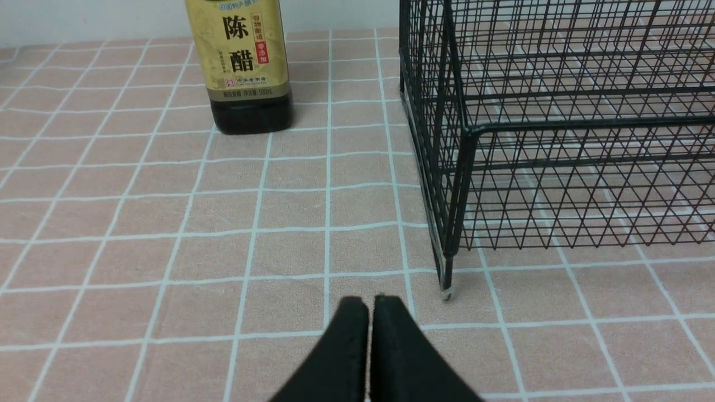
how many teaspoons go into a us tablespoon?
there are three teaspoons in a us tablespoon.
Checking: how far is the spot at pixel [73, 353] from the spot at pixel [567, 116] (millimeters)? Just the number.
377
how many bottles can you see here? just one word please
one
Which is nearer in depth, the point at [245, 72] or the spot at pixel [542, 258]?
spot at pixel [542, 258]
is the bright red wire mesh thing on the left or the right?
it's on the right, but the wire mesh is black, not red.
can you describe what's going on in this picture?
a pinkish-beige tiled surface with pale grout lines fills most of the view. a dark bottle with a yellowish label and chinese writing stands at the back left, and a black wire mesh rack or basket is on the right. the dark tips of a gripper poke in at the bottom.
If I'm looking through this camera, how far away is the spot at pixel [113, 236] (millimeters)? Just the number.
302
